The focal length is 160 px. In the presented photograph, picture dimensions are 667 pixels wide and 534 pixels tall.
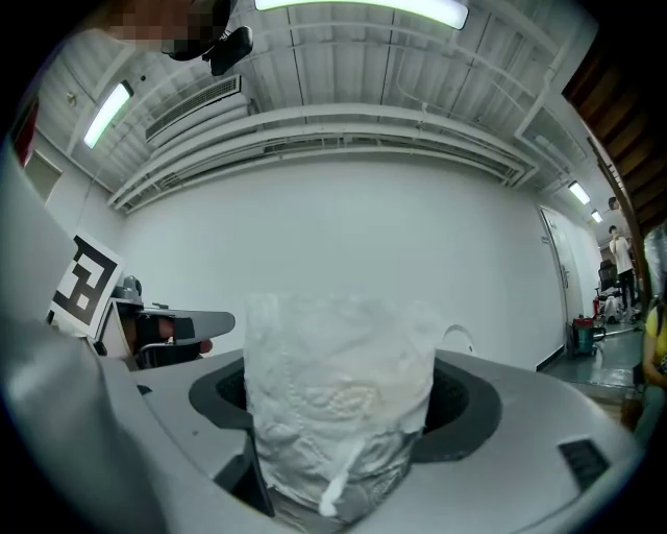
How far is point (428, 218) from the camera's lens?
121.6 cm

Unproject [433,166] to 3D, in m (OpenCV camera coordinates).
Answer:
(1.066, -1.127, 1.400)

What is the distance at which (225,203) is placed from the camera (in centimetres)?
133.5

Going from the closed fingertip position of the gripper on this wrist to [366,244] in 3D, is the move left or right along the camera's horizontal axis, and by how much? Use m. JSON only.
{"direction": "right", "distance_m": 0.230}

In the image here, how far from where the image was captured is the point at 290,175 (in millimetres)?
1385

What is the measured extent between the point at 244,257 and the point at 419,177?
1.79 m

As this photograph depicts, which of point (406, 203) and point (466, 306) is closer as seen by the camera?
point (466, 306)

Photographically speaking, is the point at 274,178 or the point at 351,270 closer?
the point at 351,270

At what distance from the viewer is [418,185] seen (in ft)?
4.33

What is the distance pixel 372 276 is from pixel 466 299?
2.595 ft

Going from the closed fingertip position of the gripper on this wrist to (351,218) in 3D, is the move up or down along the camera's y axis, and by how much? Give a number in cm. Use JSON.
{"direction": "up", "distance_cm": 45.2}

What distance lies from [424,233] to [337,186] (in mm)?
863

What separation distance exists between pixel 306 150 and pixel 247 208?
0.80 metres

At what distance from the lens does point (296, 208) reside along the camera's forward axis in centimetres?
127.4

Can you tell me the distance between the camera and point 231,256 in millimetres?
1180

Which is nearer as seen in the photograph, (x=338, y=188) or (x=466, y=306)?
(x=466, y=306)

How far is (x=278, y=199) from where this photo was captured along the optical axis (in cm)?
130.9

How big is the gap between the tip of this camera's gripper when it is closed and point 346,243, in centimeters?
109.3

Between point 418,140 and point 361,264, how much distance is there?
144.8 centimetres

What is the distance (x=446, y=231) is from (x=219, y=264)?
1975mm

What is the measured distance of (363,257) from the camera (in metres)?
1.14

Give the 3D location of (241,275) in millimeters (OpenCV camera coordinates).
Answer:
(-754, 61, 1131)

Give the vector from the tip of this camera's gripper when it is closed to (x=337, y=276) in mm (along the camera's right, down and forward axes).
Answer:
(11, 9, 997)

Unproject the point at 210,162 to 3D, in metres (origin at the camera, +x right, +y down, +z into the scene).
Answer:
(-1.417, -1.186, 1.273)

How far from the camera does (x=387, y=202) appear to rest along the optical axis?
49.72 inches
